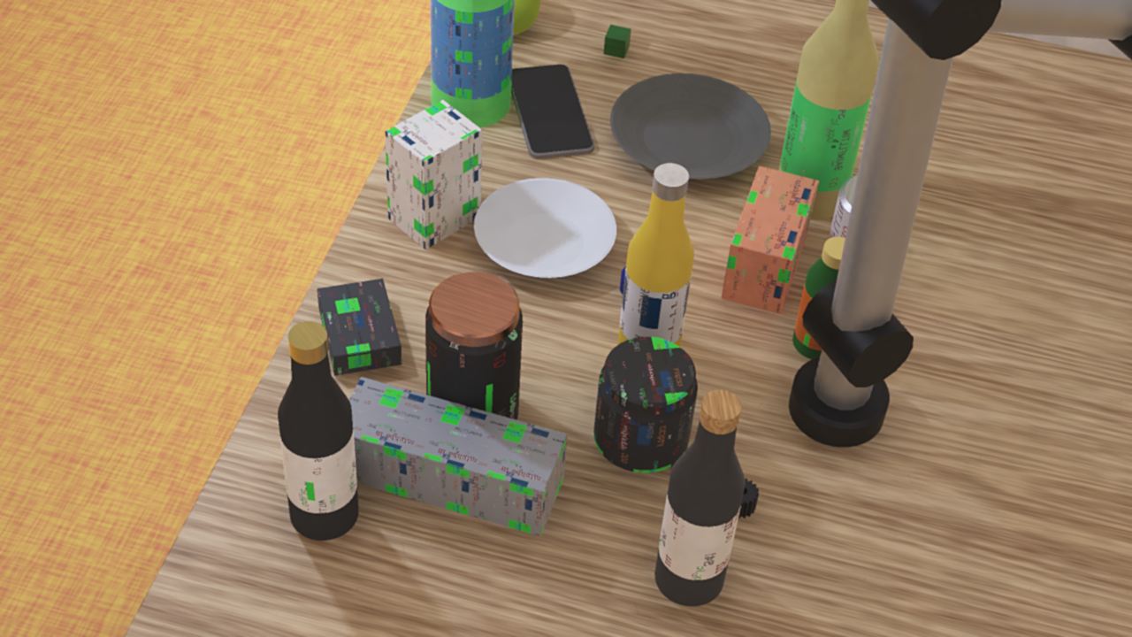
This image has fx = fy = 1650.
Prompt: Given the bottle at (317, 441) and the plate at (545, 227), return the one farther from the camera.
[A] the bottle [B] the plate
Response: B

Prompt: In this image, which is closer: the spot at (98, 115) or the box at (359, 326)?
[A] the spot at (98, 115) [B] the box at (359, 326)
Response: B

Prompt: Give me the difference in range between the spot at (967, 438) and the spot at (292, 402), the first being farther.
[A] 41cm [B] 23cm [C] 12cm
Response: B

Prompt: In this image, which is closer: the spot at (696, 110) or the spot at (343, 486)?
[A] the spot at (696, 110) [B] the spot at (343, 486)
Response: B

